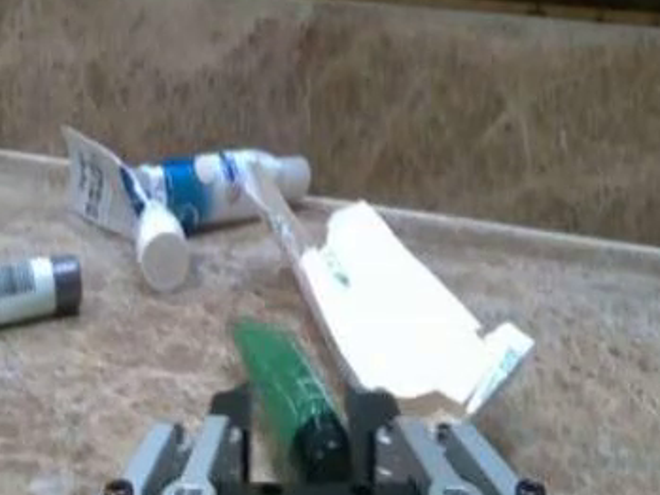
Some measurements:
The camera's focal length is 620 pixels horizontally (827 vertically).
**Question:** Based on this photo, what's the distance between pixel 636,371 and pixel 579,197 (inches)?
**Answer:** ~6.9 inches

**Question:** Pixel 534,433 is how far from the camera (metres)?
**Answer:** ~0.281 metres

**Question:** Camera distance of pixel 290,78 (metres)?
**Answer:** ~0.497 metres

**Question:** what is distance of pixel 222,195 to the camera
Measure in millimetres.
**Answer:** ~430 millimetres

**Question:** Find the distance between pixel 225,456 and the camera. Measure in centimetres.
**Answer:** ~15.7 centimetres

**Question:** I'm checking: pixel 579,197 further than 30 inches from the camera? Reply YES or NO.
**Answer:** NO

